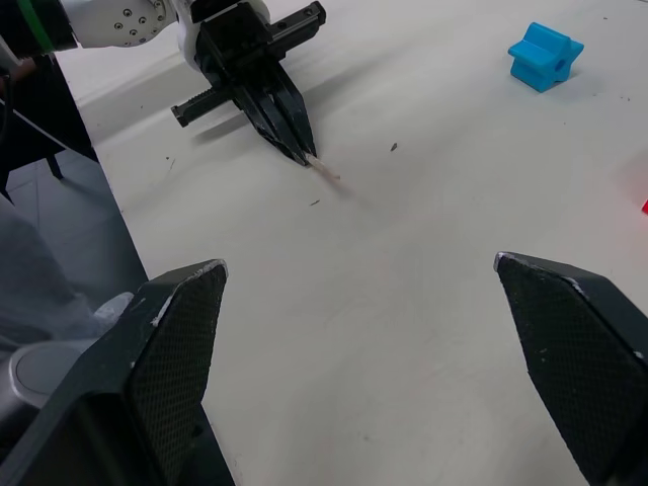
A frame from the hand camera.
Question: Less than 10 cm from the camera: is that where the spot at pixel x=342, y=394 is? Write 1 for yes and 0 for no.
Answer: 0

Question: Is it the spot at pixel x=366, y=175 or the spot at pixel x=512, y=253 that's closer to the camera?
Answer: spot at pixel x=512, y=253

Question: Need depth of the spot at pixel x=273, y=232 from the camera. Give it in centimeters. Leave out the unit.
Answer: 22

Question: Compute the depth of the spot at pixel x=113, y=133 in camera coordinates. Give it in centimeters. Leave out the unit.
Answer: 32

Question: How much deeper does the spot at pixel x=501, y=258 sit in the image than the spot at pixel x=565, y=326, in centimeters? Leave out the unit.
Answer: 3

